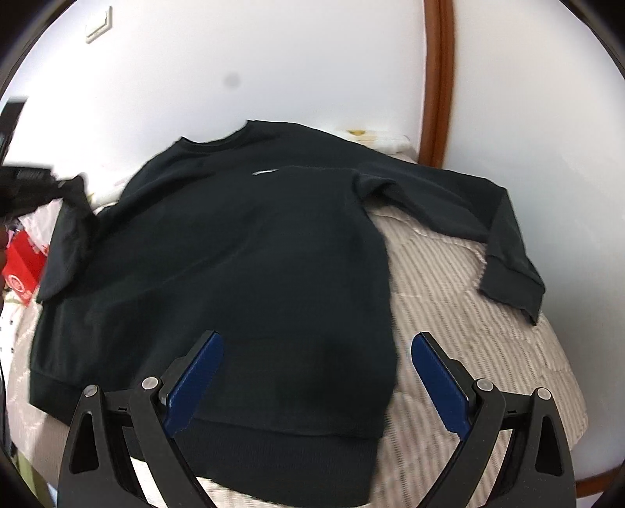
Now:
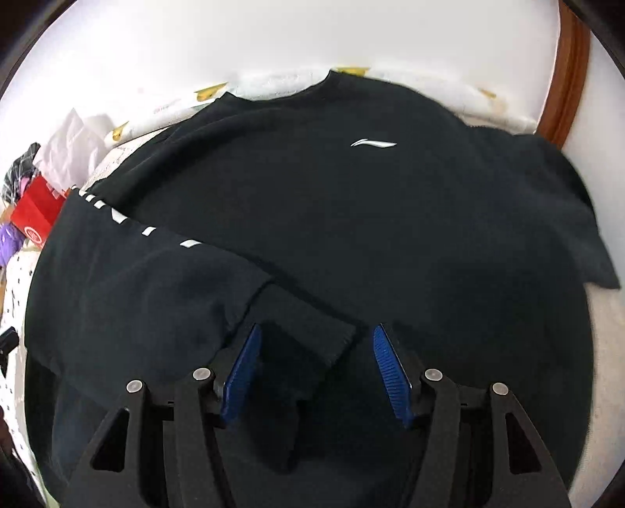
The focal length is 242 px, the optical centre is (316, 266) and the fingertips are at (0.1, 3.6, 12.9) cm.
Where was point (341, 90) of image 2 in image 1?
[254, 133]
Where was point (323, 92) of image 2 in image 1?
[241, 137]
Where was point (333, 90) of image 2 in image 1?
[249, 134]
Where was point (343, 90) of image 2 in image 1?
[256, 133]
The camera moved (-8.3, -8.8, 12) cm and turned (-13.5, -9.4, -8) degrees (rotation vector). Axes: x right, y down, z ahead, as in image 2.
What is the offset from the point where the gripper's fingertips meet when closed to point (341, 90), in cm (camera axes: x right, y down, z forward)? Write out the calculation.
Same point in image 1: (254, 133)
Lens distortion: too large to triangulate
Estimated depth ~ 23.0 cm
Right of the camera ~ 3.0 cm
Down from the camera ~ -21.0 cm
Offset = (right, down, depth) - fingertips = (3.0, -21.0, 23.0) - (0.1, 3.6, 12.9) = (2.9, -24.6, 10.1) cm
Is that point where the fingertips would close? no
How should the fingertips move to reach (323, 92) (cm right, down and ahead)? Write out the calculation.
Same point in image 1: (241, 137)
Lens distortion: too large to triangulate
Estimated depth ~ 23.4 cm
Right of the camera ~ 0.9 cm
Down from the camera ~ -20.9 cm
Offset = (right, down, depth) - fingertips = (0.9, -20.9, 23.4) - (0.1, 3.6, 12.9) = (0.8, -24.5, 10.5) cm
Is that point where the fingertips would close? no
